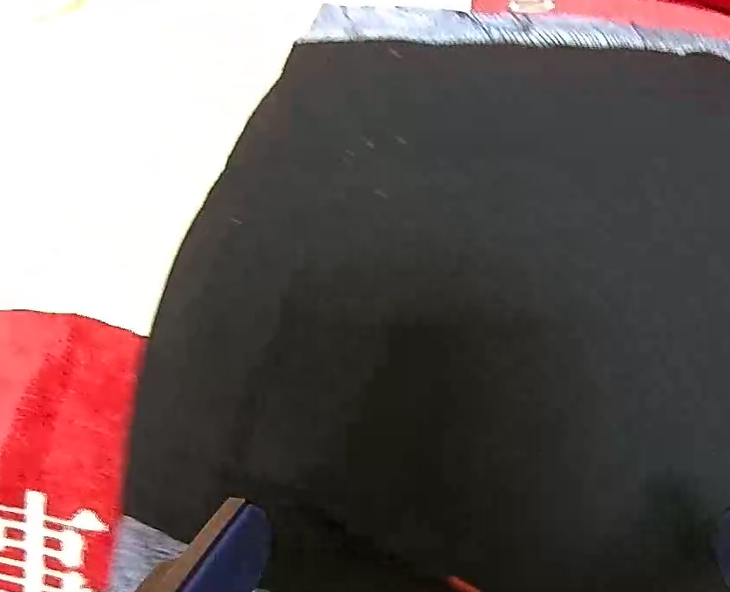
[request] How far would I have to move to get from the point at (678,119) to the point at (256,386) in a straight line? Report lengths in millimeters. No need to be exact.
[reply] 201
[request] dist the point at (189,145) to the point at (466,354)? Report lengths in millimeters. No need to be exact.
[reply] 194
[request] For this photo, is the point at (189,145) or the point at (466,354) closer to the camera?
[reply] point at (466,354)
[request] Which of the point at (130,247) or the point at (339,290) is the shorter distance from the camera?
[reply] point at (339,290)
[request] Depth of the point at (678,119) from the viewer? Report lengths in millimeters. No need to be exact.
[reply] 195
[request] How much distance separates the camera from the point at (256,386)? Report lengths in millimeters. No need to be exact.
[reply] 175
[request] depth from camera for the point at (189,179)
Report lengths in millimeters. No need to be exact.
[reply] 254
